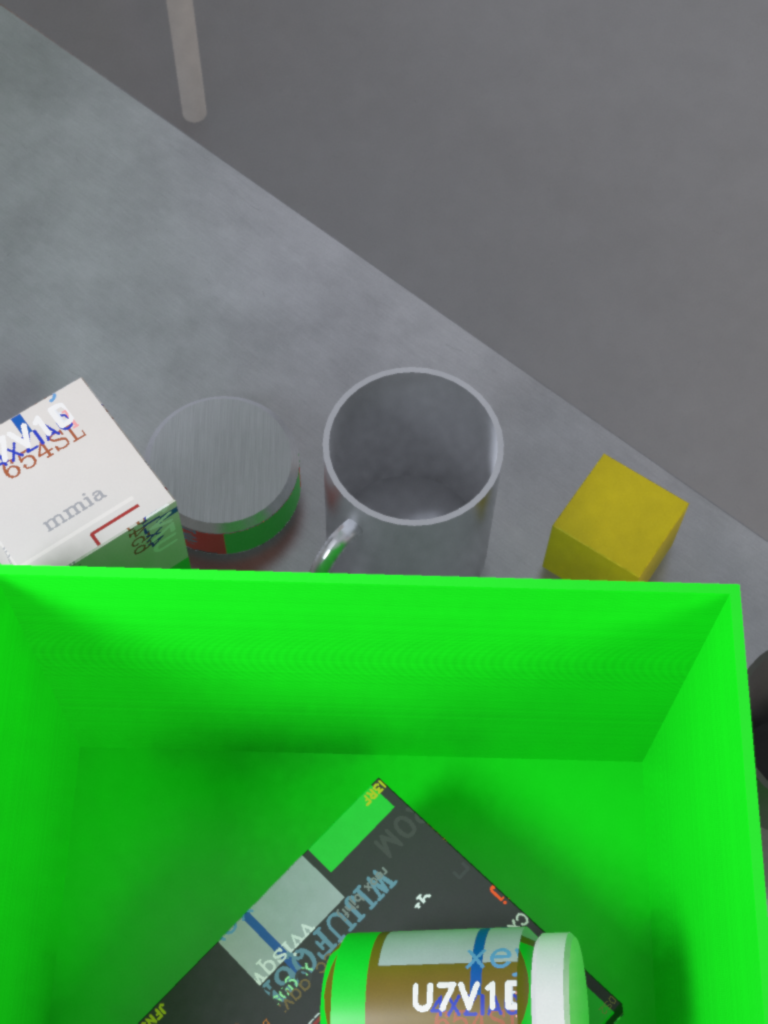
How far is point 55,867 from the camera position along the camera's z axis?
0.771 m

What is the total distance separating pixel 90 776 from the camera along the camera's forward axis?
820mm

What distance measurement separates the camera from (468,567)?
0.836m

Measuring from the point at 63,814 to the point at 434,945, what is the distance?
0.737 feet

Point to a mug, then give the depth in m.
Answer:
(409, 473), 0.897 m

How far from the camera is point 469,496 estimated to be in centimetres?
88.2

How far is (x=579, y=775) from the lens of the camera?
0.824 m

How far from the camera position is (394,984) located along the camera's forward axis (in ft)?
2.109

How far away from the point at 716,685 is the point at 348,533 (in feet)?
0.675

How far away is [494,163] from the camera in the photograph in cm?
184.4

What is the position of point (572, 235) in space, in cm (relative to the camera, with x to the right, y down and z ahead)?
(21.2, -31.2, 180.0)

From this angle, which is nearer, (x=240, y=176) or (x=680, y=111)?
(x=240, y=176)

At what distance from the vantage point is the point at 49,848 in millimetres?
756

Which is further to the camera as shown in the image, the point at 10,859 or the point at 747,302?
the point at 747,302

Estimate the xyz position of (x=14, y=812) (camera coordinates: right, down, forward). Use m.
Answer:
(-0.157, 0.128, 0.679)

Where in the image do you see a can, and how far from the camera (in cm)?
(227, 472), 86.4 cm

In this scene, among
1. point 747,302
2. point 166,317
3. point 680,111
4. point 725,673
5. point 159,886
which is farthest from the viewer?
point 680,111

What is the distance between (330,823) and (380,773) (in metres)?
0.037

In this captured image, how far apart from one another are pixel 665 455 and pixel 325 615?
1.066m
